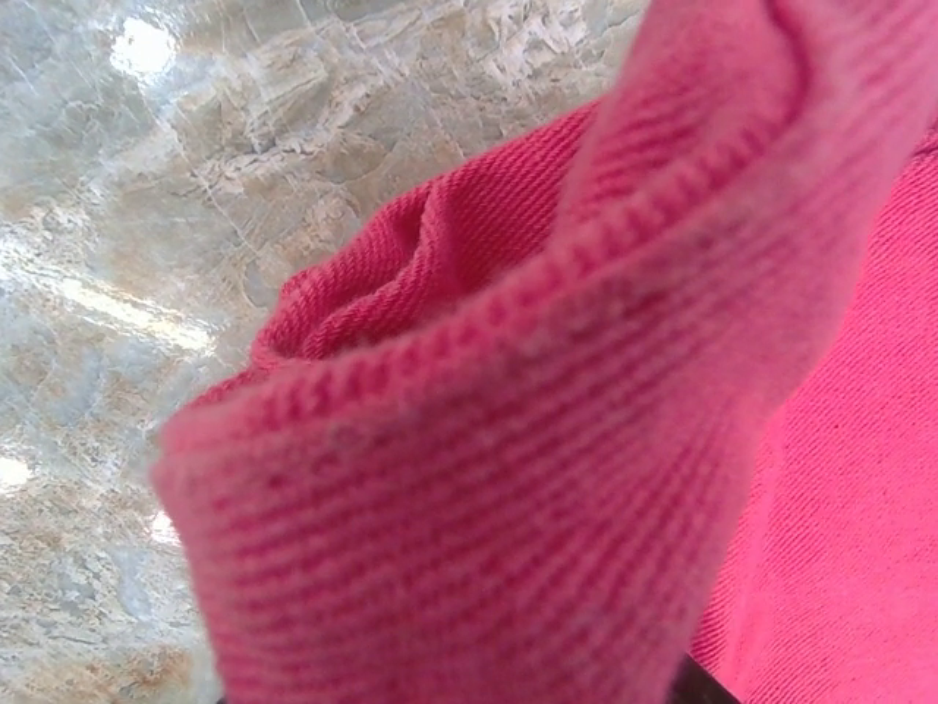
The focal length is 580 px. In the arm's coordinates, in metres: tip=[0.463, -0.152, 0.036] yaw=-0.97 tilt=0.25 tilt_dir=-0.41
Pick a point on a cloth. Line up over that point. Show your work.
Cloth: at (506, 429)
Where the gripper would land: (445, 465)
Gap right in the image: about -0.002 m
Gap up in the image: about 0.036 m
Image right, in the arm's axes = (cos(yaw), sin(yaw)) = (cos(-0.97), sin(-0.97)) = (0.565, -0.825)
Image up, in the arm's axes = (-sin(yaw), cos(yaw)) = (0.825, 0.565)
Move = gap right * image right + gap up * image up = -0.002 * (0.565, -0.825) + 0.036 * (0.825, 0.565) = (0.029, 0.022) m
Goal = tip + move = (0.463, -0.152) + (0.029, 0.022) = (0.492, -0.130) m
Distance to move = sqrt(0.029^2 + 0.022^2) = 0.036 m
Lined up to begin with (within 0.02 m)? 0.036 >= 0.02, so no
